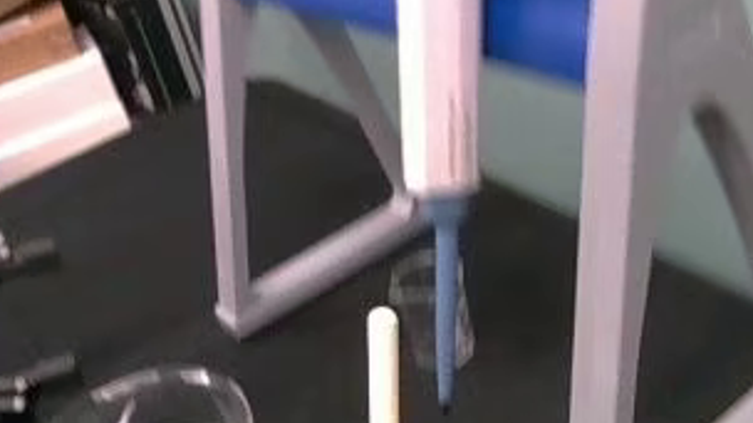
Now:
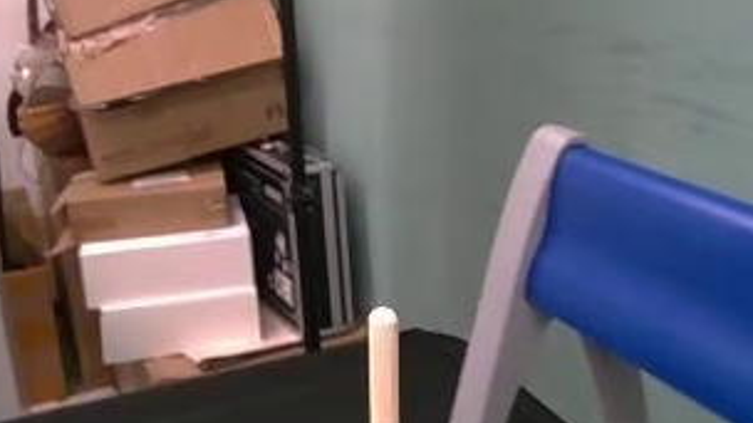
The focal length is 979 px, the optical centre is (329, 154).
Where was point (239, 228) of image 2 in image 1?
[91, 55]
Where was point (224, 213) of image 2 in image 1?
[73, 44]
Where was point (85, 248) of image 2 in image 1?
out of view
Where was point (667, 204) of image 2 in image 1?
out of view
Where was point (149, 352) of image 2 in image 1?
hidden
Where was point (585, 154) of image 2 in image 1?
out of view
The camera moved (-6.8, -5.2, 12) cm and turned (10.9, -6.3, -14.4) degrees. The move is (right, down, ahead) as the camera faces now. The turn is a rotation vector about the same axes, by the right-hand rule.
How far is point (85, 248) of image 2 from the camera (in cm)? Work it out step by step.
Same point in image 1: out of view, so can't triangulate
Depth by eye ≈ 174.8 cm
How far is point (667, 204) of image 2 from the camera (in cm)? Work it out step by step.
Same point in image 1: out of view, so can't triangulate
Depth by eye ≈ 35.2 cm
